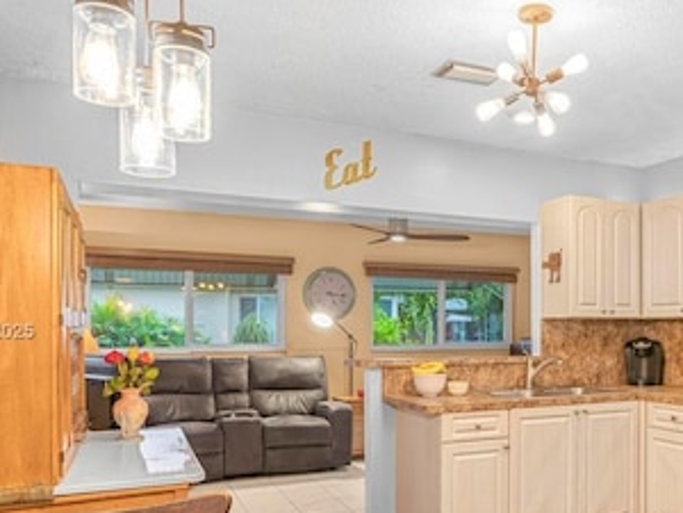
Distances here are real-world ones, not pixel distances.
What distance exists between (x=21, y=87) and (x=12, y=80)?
45 mm

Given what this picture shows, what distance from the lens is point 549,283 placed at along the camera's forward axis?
4279 mm

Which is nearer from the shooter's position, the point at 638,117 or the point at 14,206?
the point at 14,206

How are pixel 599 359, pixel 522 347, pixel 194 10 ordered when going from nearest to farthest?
1. pixel 194 10
2. pixel 599 359
3. pixel 522 347

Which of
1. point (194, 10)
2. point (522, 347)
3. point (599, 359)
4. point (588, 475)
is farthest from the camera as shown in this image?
point (522, 347)

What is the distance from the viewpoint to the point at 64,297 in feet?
8.54

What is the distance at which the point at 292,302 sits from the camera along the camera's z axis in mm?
7708

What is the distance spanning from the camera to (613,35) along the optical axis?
277 cm

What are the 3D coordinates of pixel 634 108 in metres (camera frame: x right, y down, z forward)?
(1.60, -0.81, 3.58)

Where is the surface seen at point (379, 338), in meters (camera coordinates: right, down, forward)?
(0.47, 0.98, 8.02)

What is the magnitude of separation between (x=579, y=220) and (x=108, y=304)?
17.2ft

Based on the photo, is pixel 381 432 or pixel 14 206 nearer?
pixel 14 206

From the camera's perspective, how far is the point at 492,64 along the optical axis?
3138 mm

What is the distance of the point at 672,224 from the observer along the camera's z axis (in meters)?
3.99

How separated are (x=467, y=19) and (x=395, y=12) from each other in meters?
0.28

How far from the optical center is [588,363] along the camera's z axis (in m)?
4.39

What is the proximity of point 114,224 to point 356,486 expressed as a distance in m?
3.68

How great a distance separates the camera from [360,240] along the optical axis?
799cm

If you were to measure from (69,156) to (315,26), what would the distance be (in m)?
1.47

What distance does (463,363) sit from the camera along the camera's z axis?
13.7ft

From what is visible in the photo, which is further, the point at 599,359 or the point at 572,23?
the point at 599,359

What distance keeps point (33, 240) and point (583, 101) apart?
103 inches

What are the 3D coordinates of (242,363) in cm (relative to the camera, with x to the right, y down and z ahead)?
(-92, 107, 687)
